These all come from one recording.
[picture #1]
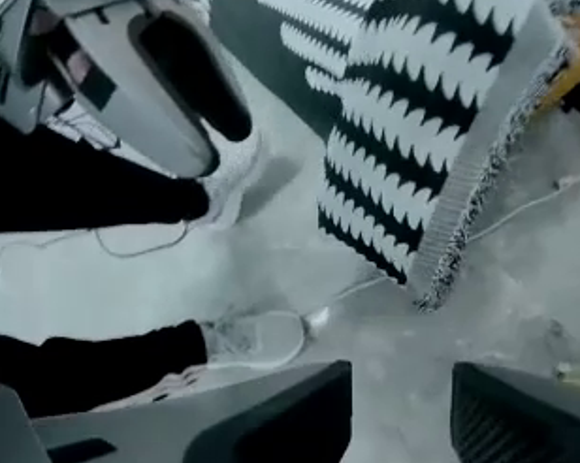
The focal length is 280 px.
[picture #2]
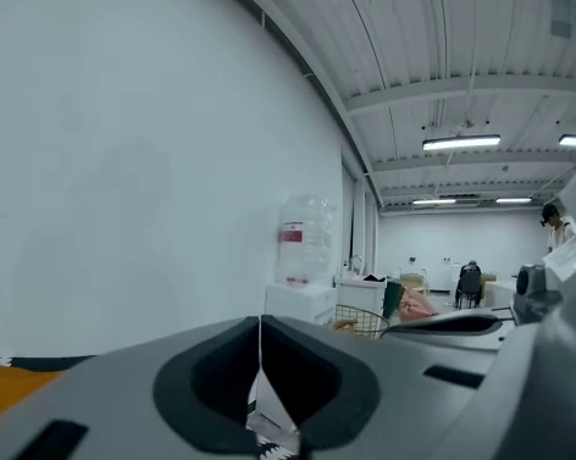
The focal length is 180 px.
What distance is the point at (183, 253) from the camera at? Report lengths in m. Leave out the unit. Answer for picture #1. 0.569
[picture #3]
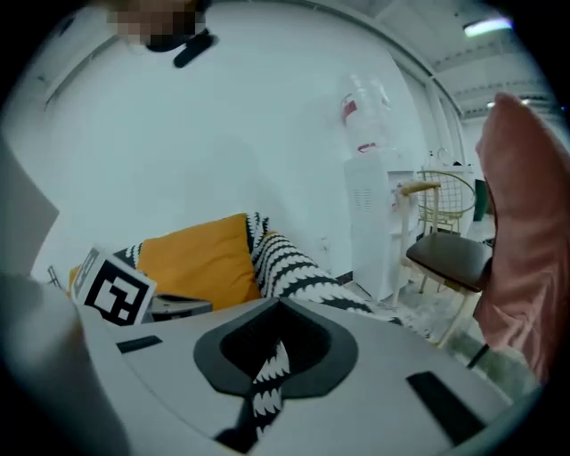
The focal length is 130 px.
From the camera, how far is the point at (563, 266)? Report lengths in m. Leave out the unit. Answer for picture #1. 0.315
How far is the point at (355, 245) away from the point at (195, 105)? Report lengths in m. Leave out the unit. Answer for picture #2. 3.615
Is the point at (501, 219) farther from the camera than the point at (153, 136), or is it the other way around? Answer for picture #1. point at (501, 219)
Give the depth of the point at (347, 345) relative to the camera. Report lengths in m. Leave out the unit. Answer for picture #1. 0.412
